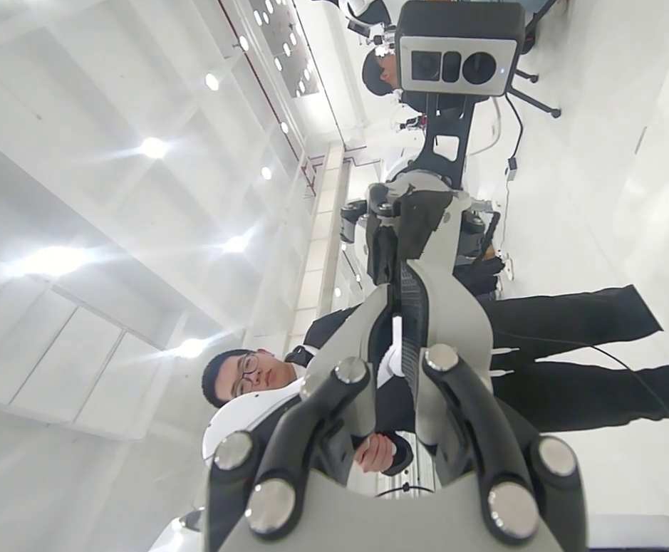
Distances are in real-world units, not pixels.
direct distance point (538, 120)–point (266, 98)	5.36 m
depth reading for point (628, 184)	0.31 m
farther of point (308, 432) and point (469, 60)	Point (469, 60)
